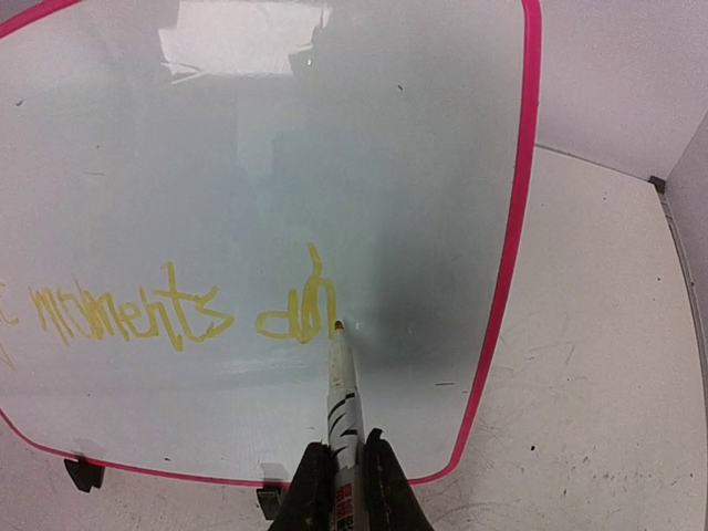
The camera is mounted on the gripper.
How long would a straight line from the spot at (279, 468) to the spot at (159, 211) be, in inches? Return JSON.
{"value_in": 7.0}
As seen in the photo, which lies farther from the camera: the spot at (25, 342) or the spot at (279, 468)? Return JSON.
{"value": "spot at (279, 468)"}
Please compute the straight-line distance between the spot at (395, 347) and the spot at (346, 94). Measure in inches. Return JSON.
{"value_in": 4.4}
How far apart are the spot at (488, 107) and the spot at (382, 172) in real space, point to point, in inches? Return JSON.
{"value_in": 1.8}
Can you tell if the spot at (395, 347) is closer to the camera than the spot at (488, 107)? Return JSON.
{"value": false}
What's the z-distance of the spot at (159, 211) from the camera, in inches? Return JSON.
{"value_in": 5.3}
